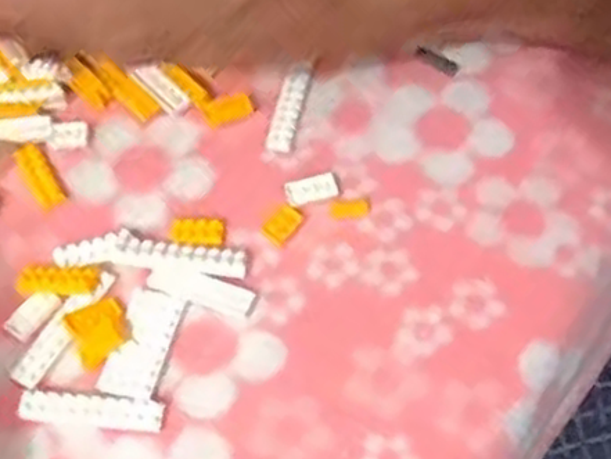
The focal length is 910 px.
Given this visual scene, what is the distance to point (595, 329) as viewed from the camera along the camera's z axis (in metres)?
0.295

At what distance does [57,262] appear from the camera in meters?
0.289

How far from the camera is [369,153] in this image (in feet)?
1.004

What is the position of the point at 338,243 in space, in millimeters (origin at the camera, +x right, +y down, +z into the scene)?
(11, 4, 290)

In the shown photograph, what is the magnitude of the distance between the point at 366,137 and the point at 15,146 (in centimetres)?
11.4

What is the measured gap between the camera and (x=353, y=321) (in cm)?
27.9

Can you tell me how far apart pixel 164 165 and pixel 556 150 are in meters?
0.131

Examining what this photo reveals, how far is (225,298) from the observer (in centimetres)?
28.1

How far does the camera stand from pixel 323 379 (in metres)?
0.272

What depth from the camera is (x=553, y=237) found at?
288 millimetres

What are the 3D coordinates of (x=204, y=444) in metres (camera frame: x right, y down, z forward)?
(-0.028, 0.061, 0.265)

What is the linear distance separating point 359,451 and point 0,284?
0.121m

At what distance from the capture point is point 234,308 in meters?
0.281

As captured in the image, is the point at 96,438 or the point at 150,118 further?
the point at 150,118

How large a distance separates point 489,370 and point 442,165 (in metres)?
0.071

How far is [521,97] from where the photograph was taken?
1.014ft

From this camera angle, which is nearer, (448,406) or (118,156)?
(448,406)

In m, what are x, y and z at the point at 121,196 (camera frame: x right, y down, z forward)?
(-0.059, -0.011, 0.305)

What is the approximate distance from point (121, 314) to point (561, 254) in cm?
13.7

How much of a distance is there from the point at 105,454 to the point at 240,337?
0.049 m

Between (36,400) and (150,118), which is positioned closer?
(36,400)
